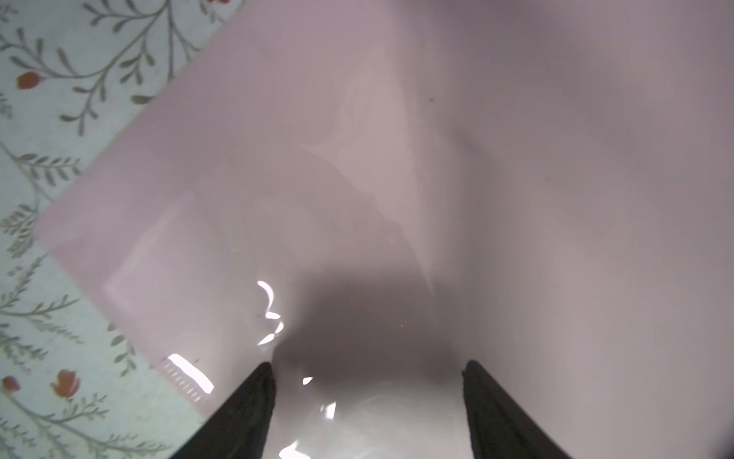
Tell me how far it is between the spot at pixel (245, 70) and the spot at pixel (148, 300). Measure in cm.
about 10.4cm
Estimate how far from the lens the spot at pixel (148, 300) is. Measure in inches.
about 4.5in
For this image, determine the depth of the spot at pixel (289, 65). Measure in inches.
about 4.5in
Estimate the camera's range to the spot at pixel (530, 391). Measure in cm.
about 10.9cm
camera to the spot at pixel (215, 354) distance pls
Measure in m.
about 0.113m
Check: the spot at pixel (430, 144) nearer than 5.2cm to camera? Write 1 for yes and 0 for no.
0
